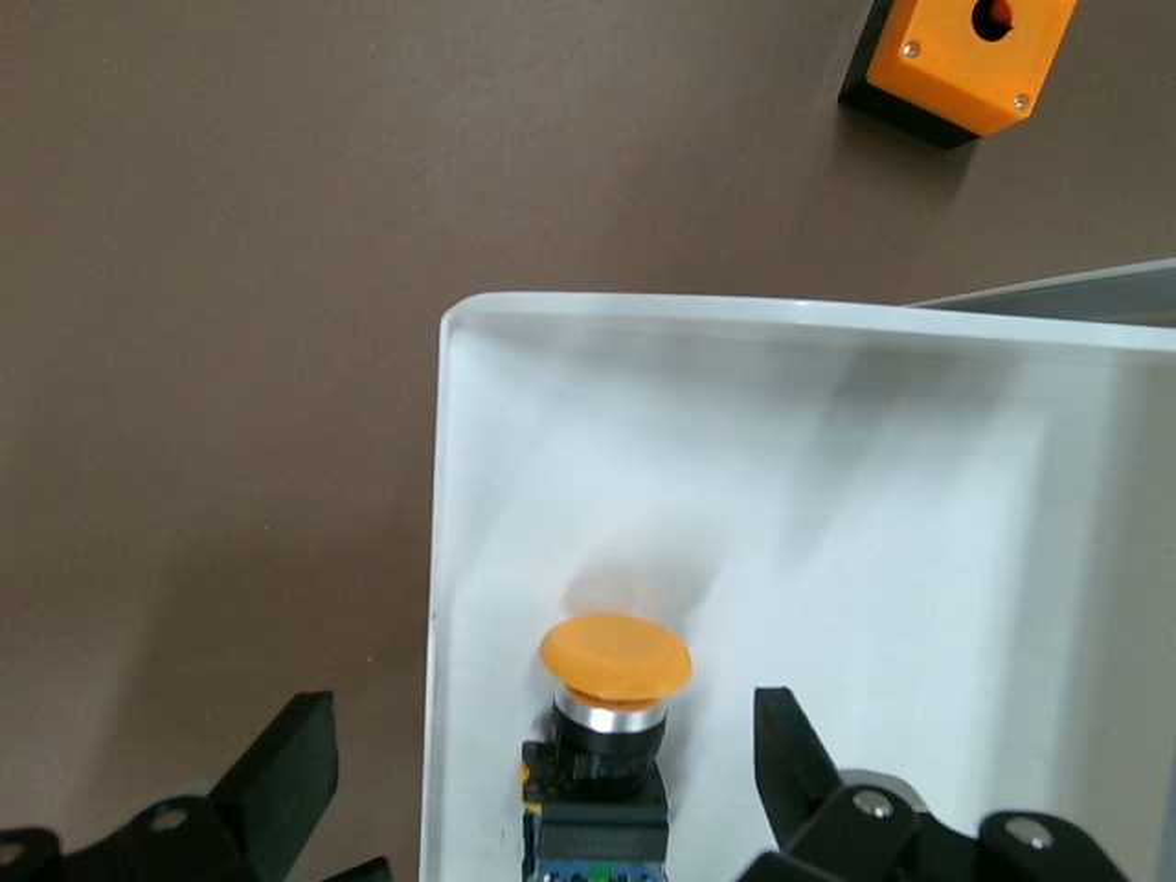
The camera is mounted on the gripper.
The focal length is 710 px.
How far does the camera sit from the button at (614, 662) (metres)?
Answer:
0.175 m
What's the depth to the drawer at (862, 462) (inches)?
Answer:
8.0 in
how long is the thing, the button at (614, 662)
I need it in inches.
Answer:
1.5 in
